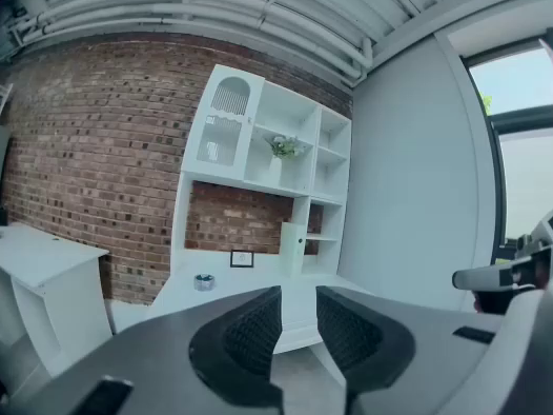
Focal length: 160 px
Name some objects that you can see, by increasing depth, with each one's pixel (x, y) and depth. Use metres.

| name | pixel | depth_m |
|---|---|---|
| white desk | [299, 298] | 0.688 |
| potted plant | [283, 147] | 0.883 |

